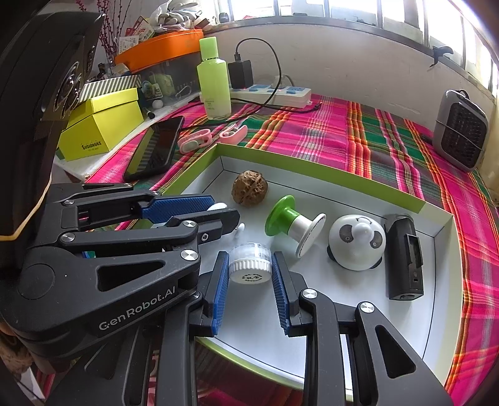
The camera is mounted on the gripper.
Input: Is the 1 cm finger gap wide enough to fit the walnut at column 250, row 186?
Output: No.
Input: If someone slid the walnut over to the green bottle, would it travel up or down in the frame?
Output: Up.
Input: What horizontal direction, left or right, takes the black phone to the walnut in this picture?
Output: Right.
